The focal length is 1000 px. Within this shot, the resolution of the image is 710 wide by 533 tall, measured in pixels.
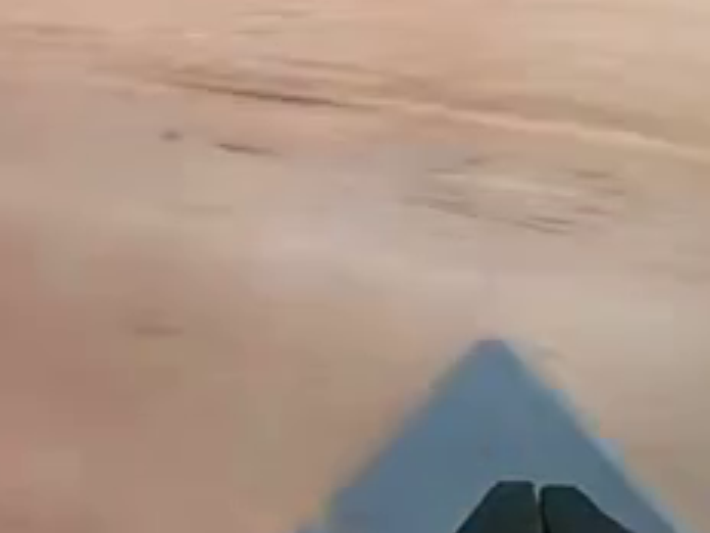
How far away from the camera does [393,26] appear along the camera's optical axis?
0.475ft

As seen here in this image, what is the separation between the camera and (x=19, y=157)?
18.0cm

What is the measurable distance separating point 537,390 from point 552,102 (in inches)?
1.52

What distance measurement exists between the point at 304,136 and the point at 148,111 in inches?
1.19

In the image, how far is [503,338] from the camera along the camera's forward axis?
0.135m

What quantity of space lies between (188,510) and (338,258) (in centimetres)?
4.9

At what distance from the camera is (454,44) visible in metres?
0.140

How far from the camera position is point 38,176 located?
7.01 inches

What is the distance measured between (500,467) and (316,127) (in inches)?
2.23

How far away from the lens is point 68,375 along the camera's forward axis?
173 mm

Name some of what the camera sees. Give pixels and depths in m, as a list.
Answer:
- grey sheet (475, 415): 0.137 m

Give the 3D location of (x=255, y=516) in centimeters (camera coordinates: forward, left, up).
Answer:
(15.4, 1.5, -3.9)

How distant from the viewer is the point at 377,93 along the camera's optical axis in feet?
0.479

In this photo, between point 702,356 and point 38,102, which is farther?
point 38,102

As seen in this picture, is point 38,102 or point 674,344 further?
point 38,102

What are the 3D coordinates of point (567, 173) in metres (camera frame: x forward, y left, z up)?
(0.132, -0.029, 0.012)

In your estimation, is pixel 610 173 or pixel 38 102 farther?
pixel 38 102

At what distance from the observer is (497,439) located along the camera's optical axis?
5.34 inches
